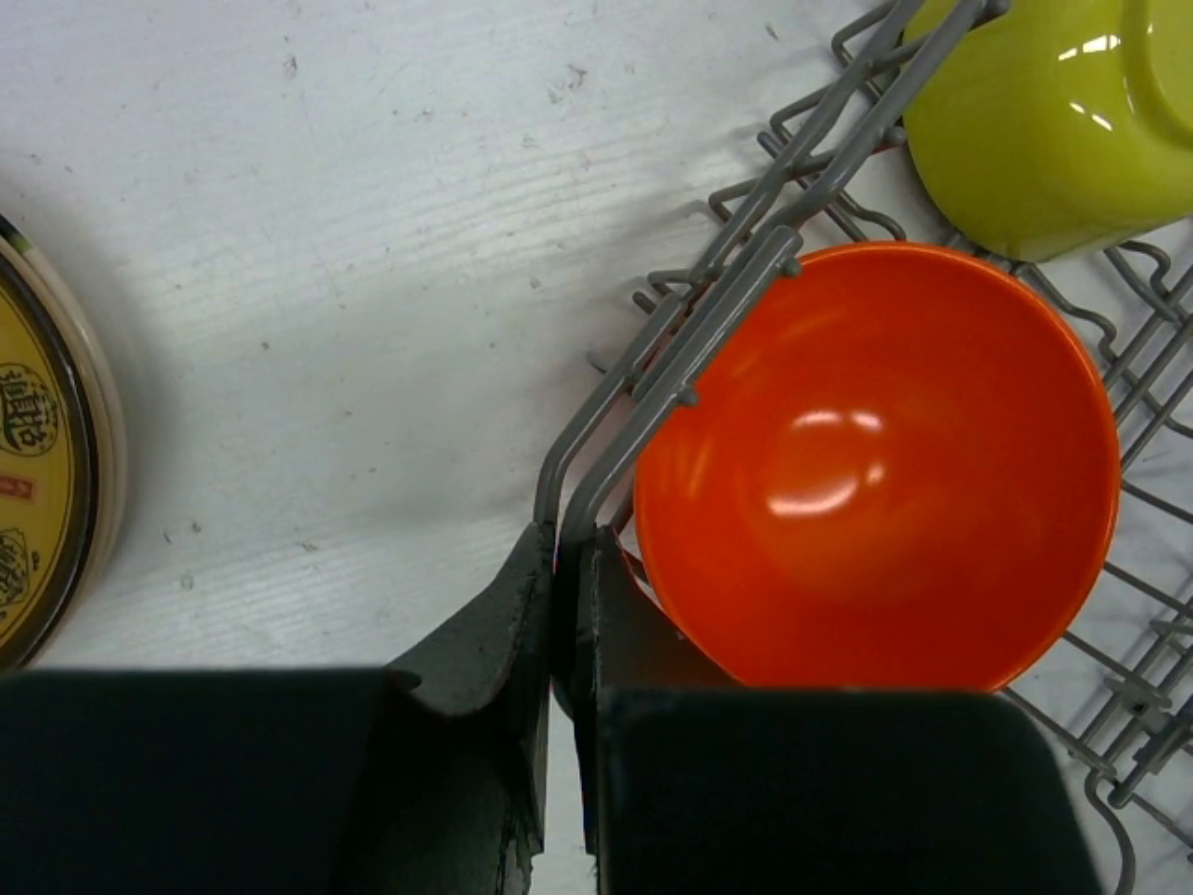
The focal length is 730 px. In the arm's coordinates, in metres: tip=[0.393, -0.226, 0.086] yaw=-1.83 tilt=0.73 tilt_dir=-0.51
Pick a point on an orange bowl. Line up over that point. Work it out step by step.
Orange bowl: at (880, 504)
Going straight down, the gripper lands at: (523, 498)
Gap right in the picture ≈ 0.089 m
Gap up in the picture ≈ 0.005 m
Picture right, in the arm's axes = (cos(yaw), sin(yaw)) = (cos(-1.83), sin(-1.83)) = (-0.256, -0.967)
Picture up, in the arm's axes = (-sin(yaw), cos(yaw)) = (0.967, -0.256)
Move = gap right × picture right + gap up × picture up = 0.089 × (-0.256, -0.967) + 0.005 × (0.967, -0.256) = (-0.018, -0.087) m
Goal = tip + move = (0.393, -0.226) + (-0.018, -0.087) = (0.375, -0.313) m
Length of the move = √((-0.018)² + (-0.087)²) = 0.089 m
Lined up before moving (within 0.02 m)? 0.089 ≥ 0.02, so no
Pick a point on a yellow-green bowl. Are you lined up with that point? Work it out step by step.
Yellow-green bowl: at (1050, 131)
Going straight down, the gripper lands at: (523, 498)
Gap right in the picture ≈ 0.127 m
Gap up in the picture ≈ 0.101 m
Picture right, in the arm's axes = (cos(yaw), sin(yaw)) = (cos(-1.83), sin(-1.83)) = (-0.256, -0.967)
Picture up, in the arm's axes = (-sin(yaw), cos(yaw)) = (0.967, -0.256)
Move = gap right × picture right + gap up × picture up = 0.127 × (-0.256, -0.967) + 0.101 × (0.967, -0.256) = (0.065, -0.149) m
Goal = tip + move = (0.393, -0.226) + (0.065, -0.149) = (0.458, -0.375) m
Length of the move = √(0.065² + (-0.149)²) = 0.163 m
Lined up (within 0.02 m)? 0.163 ≥ 0.02, so no
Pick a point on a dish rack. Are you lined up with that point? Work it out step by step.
Dish rack: at (1132, 726)
Going straight down, the gripper lands at: (523, 498)
Gap right in the picture ≈ 0.249 m
Gap up in the picture ≈ -0.105 m
Picture right, in the arm's axes = (cos(yaw), sin(yaw)) = (cos(-1.83), sin(-1.83)) = (-0.256, -0.967)
Picture up, in the arm's axes = (-sin(yaw), cos(yaw)) = (0.967, -0.256)
Move = gap right × picture right + gap up × picture up = 0.249 × (-0.256, -0.967) + (-0.105) × (0.967, -0.256) = (-0.165, -0.214) m
Goal = tip + move = (0.393, -0.226) + (-0.165, -0.214) = (0.228, -0.440) m
Length of the move = √((-0.165)² + (-0.214)²) = 0.270 m
Lined up (within 0.02 m)? 0.270 ≥ 0.02, so no
